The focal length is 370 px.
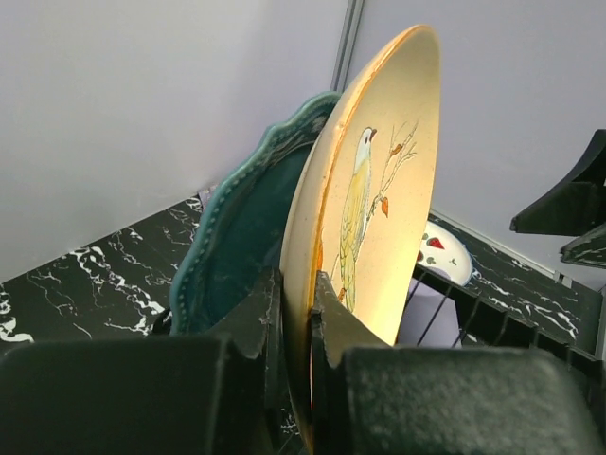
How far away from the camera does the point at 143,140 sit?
1.924 ft

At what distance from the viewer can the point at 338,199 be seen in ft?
0.521

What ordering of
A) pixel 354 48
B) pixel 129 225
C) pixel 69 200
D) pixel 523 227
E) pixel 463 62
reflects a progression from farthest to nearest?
pixel 354 48, pixel 463 62, pixel 129 225, pixel 69 200, pixel 523 227

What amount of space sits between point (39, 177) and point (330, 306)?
0.536 metres

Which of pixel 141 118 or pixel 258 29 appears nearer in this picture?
pixel 141 118

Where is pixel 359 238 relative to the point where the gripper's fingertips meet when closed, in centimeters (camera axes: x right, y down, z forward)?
(3.1, -1.5, 4.5)

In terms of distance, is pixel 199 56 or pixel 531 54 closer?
pixel 199 56

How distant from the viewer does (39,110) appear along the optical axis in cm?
44.8

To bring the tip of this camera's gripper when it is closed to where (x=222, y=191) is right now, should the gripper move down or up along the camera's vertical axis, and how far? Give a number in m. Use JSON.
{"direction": "up", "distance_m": 0.036}

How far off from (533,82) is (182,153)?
67.3 centimetres

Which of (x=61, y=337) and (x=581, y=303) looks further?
(x=581, y=303)

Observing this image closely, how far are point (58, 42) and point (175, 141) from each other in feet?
0.757

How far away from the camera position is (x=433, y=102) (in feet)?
0.722

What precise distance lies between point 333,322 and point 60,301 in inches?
21.74

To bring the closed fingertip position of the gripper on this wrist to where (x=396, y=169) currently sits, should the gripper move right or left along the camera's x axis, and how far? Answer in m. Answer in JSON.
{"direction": "right", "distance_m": 0.058}

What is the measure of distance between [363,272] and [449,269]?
0.530m

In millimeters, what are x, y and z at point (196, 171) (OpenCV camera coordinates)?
(-209, -116, 716)

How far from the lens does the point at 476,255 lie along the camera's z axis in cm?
74.7

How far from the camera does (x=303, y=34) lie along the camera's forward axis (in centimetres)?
75.6

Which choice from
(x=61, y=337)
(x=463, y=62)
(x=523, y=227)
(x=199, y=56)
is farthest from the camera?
(x=463, y=62)

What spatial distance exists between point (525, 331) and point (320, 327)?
10.58 inches

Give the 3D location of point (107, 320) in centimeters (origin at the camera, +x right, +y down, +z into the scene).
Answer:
(-27.1, 12.3, 50.3)

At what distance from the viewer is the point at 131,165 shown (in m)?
0.593

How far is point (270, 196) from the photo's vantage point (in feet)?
0.548

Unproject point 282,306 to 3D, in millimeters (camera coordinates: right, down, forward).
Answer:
(-7, 23, 114)

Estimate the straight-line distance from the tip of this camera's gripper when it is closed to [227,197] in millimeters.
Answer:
45

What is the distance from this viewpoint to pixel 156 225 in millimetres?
662
